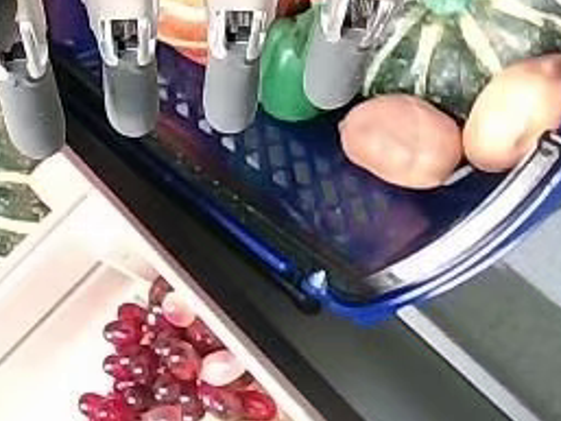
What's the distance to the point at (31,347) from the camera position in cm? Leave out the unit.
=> 50.4
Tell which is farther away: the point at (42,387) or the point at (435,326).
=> point at (435,326)
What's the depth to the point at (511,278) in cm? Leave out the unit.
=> 75.2
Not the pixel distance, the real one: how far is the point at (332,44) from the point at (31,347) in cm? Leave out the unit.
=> 41.8
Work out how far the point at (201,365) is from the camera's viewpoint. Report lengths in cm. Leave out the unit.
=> 42.2
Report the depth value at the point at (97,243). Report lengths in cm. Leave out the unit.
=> 43.6
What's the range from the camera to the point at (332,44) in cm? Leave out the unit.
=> 16.5
